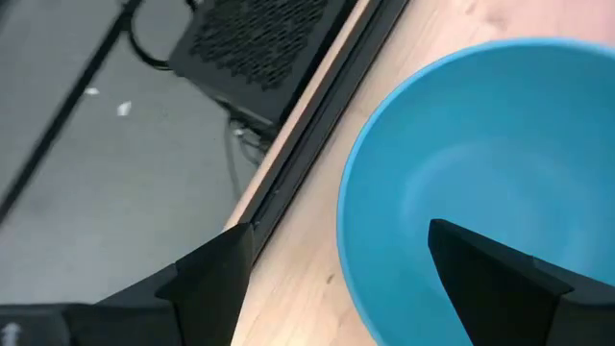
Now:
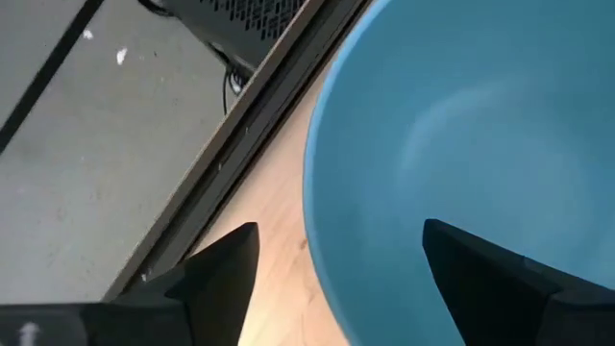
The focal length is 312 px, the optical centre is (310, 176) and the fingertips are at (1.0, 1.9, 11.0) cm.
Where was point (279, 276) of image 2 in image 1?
[312, 307]
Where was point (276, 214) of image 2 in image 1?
[305, 257]
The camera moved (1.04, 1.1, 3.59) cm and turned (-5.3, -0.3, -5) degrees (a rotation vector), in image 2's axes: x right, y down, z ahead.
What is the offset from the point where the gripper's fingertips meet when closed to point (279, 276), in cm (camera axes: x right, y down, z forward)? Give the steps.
Match in image 1: (312, 307)
Lens distortion: small
Without the rotation = (312, 307) rotated by (5.3, 0.3, 5) degrees = (304, 274)
Parallax in x = 304 - 279 = 25 px
Pixels from centre = 304 - 310 = -6 px
Depth = (focal length * move right - pixels from centre * move ahead) / parallax = (312 * 1.04 - (-6) * 3.59) / 25 = (324.48 - (-21.54)) / 25 = 346.02 / 25 = 13.8 cm
Right of the camera = (x - centre x) * depth / focal length = (279 - 310) * 13.8 / 312 = -1.4 cm
Down from the camera = (y - centre y) * depth / focal length = (276 - 176) * 13.8 / 312 = 4.4 cm
Offset = (right, down, depth) - fingertips = (-1.4, 4.4, 13.8) - (1.0, 1.9, 11.0) = (-2.4, 2.5, 2.8) cm
If I closed now, would that point be between the fingertips? no
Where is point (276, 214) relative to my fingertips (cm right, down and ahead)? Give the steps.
Match in image 1: (305, 257)
Lens distortion: small
Without the rotation = (305, 257) rotated by (5.3, 0.3, 5) degrees = (301, 226)
Parallax in x = 301 - 276 = 25 px
Pixels from centre = 301 - 310 = -9 px
Depth = (focal length * move right - pixels from centre * move ahead) / parallax = (312 * 1.04 - (-9) * 3.59) / 25 = (324.48 - (-32.31)) / 25 = 356.79 / 25 = 14.3 cm
Right of the camera = (x - centre x) * depth / focal length = (276 - 310) * 14.3 / 312 = -1.6 cm
Down from the camera = (y - centre y) * depth / focal length = (214 - 176) * 14.3 / 312 = 1.7 cm
Offset = (right, down, depth) - fingertips = (-1.6, 1.7, 14.3) - (1.0, 1.9, 11.0) = (-2.6, -0.2, 3.3) cm
If I closed now, would that point be between the fingertips? no
